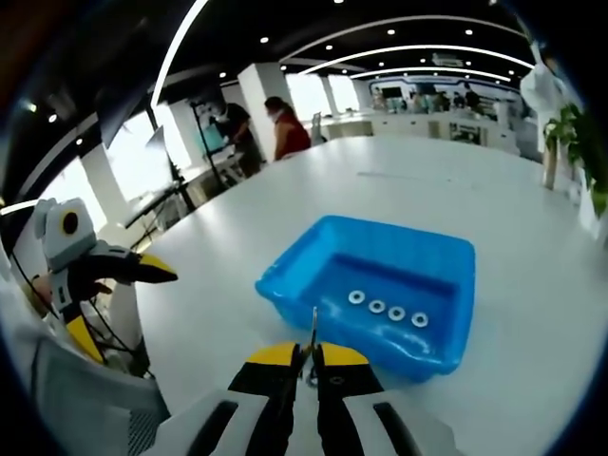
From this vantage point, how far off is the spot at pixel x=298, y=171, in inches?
25.1 in
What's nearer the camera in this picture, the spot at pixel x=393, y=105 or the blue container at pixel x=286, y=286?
The blue container at pixel x=286, y=286
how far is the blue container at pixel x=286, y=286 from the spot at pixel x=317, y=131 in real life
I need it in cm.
190.2 cm
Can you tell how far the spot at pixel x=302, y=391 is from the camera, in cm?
13.2 cm
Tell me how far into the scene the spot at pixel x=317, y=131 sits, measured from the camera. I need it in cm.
171.9 cm
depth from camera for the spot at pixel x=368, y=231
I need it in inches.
8.1 in
